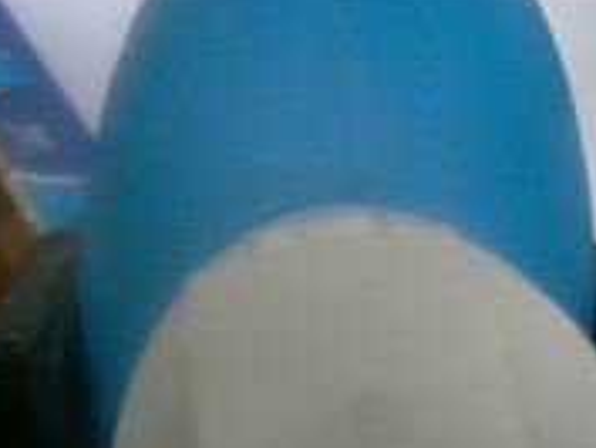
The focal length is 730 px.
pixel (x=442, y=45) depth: 7.5 centimetres
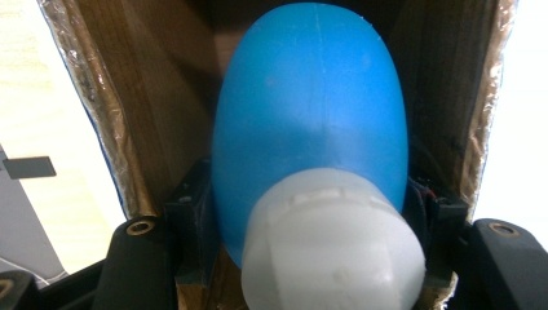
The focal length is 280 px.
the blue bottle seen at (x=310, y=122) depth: 6.9 centimetres
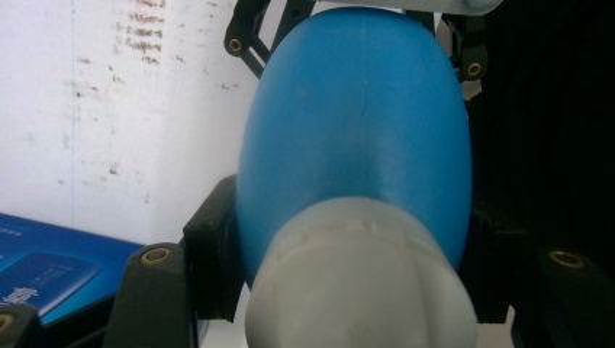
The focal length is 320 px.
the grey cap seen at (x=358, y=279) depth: 4.9 centimetres
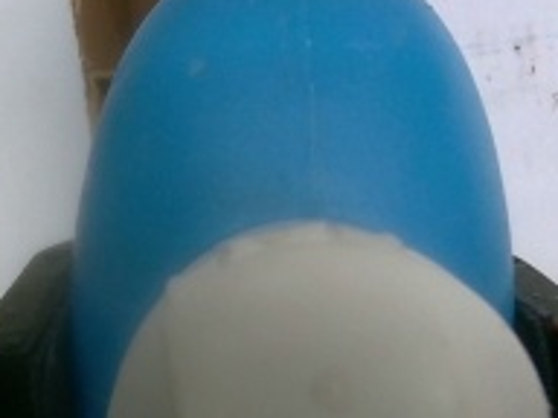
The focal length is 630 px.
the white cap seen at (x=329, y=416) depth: 5.3 centimetres
